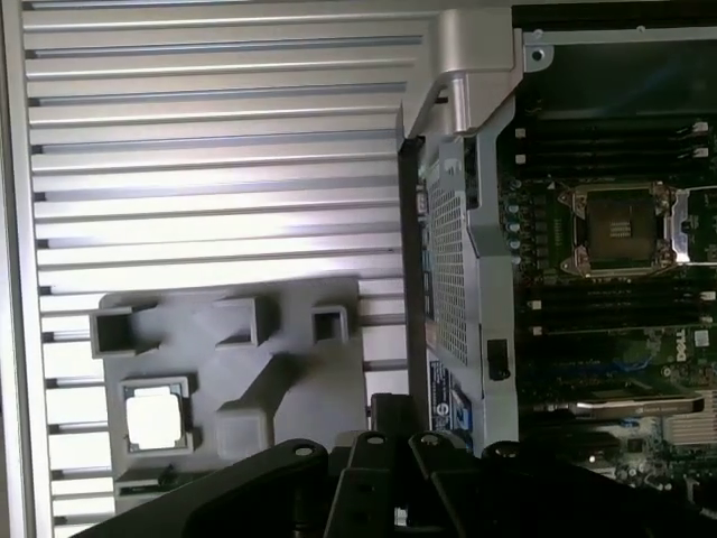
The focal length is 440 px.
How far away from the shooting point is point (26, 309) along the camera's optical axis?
0.375 metres

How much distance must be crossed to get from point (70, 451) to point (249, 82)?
353 millimetres

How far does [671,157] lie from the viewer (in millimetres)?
359

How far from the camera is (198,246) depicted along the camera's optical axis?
37.8cm

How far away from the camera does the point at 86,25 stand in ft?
1.220

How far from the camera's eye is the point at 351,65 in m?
0.376

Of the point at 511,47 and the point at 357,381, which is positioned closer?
the point at 511,47

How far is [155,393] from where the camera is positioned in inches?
14.16

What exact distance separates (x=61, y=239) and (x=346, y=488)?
1.274ft

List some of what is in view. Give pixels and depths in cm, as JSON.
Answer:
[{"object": "cpu", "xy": [155, 418], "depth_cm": 35.8}, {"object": "socket", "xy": [618, 228], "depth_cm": 36.1}]

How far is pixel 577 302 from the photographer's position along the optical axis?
1.182 feet

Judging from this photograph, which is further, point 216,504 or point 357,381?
point 357,381

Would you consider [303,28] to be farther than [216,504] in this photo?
Yes

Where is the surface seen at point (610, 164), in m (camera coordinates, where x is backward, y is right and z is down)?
(-0.359, 0.205, -0.090)

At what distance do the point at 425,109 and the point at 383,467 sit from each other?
21.8 cm

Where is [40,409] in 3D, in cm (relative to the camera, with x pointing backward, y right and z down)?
(-37.7, -27.5, 11.7)

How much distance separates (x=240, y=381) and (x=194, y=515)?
1.000ft

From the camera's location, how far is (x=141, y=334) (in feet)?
1.217
